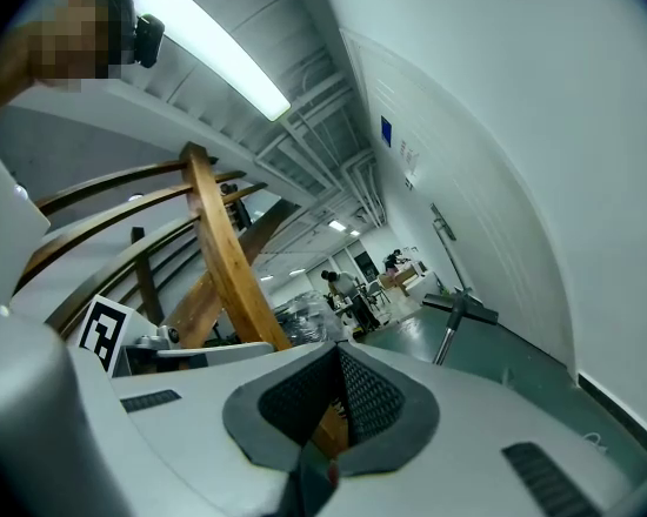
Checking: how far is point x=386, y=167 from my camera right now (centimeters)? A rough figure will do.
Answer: 203 cm
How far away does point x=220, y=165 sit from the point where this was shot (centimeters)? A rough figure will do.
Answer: 138 cm
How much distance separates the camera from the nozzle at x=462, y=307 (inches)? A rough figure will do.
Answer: 18 in
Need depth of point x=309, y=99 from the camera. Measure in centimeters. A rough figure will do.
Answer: 113 cm
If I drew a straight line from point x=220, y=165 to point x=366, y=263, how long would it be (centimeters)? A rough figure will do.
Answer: 464 cm
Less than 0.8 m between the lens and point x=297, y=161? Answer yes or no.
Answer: no
